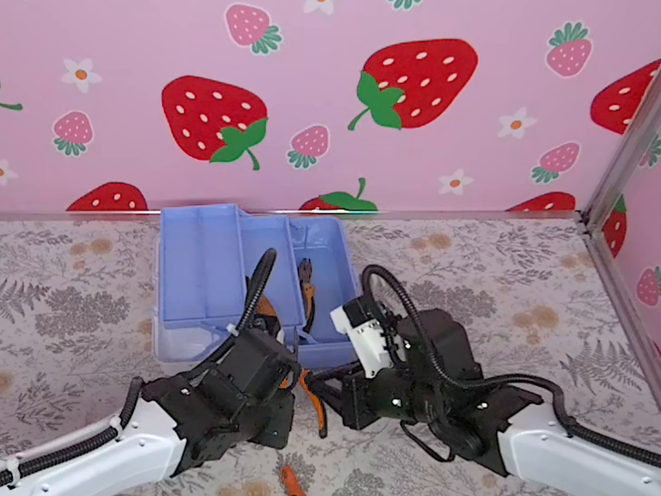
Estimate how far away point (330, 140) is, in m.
1.16
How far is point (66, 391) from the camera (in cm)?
101.1
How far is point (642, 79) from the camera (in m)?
1.05
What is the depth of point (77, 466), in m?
0.51
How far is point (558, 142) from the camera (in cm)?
115.9
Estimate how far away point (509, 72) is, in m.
1.06
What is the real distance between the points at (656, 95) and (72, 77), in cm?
93.4
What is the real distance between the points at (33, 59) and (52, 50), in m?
0.03
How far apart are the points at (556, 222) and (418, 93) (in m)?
0.39
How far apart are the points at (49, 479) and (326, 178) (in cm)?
84.4
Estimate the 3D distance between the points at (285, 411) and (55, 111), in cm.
66.4
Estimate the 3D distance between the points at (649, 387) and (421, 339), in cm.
58.4
